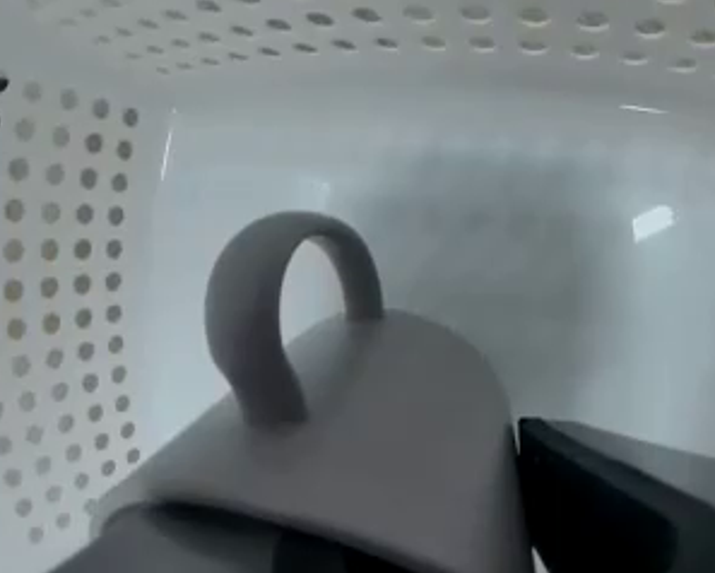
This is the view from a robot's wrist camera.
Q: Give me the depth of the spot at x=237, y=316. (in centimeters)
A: The camera is 7.4 cm from the spot at x=237, y=316.
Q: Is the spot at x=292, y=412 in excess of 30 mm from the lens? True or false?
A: true
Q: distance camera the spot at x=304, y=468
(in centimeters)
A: Somewhere near 7.2 cm.
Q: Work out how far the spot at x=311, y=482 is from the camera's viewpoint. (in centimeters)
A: It's about 6.9 cm away.
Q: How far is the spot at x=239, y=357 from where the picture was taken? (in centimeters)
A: 7.7 cm, roughly.
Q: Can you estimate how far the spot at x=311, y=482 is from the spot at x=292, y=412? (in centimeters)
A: Roughly 1.6 cm in a straight line.
